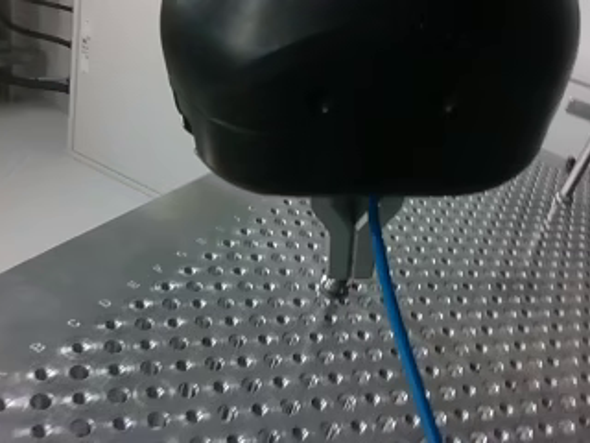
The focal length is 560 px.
<question>What's the camera's distance to point (500, 222)? Round it.</question>
<answer>48 centimetres.</answer>
<question>Checking: how far is point (559, 109) from point (170, 240)? Round it.</question>
<answer>97 centimetres.</answer>
<question>What's the camera's distance to point (37, 316)? Round it.</question>
<answer>26 centimetres.</answer>
